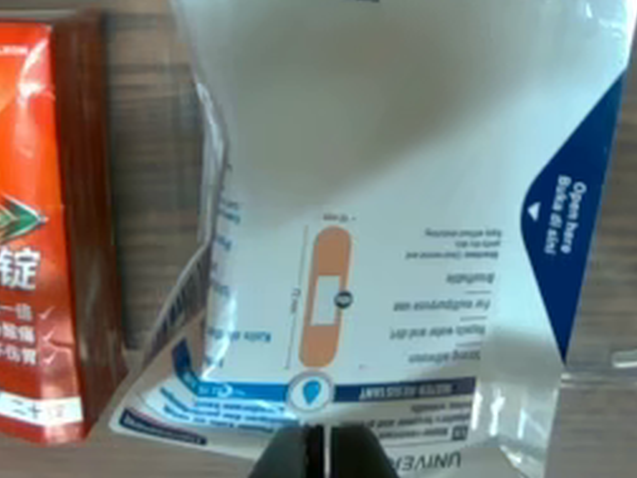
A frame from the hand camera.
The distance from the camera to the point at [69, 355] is 6.4 inches.
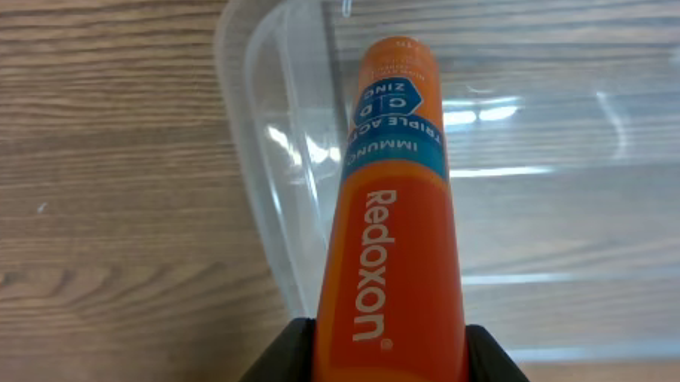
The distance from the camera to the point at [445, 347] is 3.1 inches.
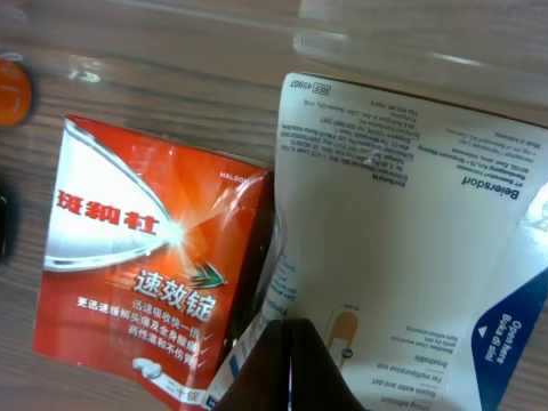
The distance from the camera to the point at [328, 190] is 4.2 inches.
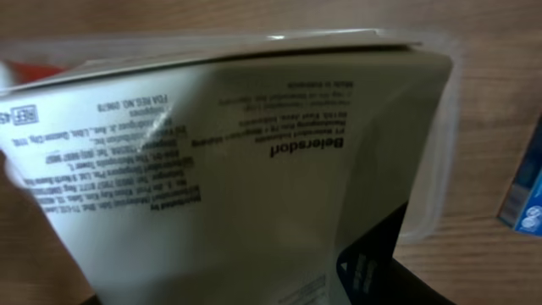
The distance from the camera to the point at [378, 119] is 2.5 inches.
